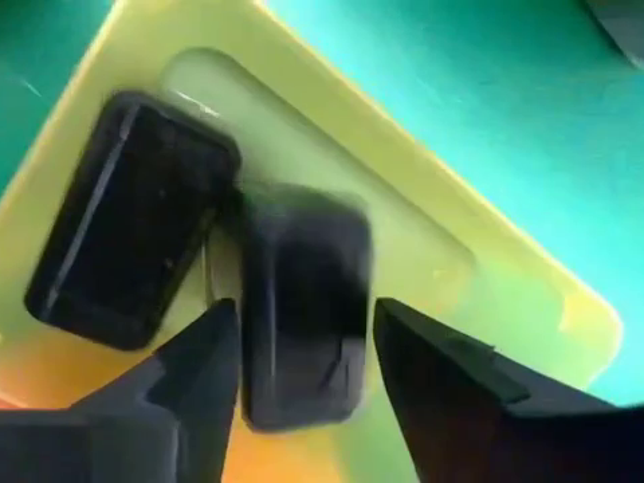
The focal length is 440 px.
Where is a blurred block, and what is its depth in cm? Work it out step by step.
Position in the image: (297, 334)
Edge pixels: (305, 188), (308, 425)
Span in the image = sqrt((308 - 305)^2 + (425 - 188)^2) = 237 px
Actual span ≈ 6.1 cm
Depth = focal length * actual span / span in the image = 440 * 6.1 / 237 = 11.3 cm
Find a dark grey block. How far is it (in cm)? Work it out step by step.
Position in the image: (297, 302)
Edge pixels: (306, 189), (306, 425)
Span in the image = 425 - 189 = 236 px
Actual span ≈ 6.0 cm
Depth = focal length * actual span / span in the image = 440 * 6.0 / 236 = 11.2 cm
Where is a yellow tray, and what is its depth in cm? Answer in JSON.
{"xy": [479, 230], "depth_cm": 20.6}
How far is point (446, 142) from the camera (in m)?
0.190
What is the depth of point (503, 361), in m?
0.072
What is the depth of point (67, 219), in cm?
9.4
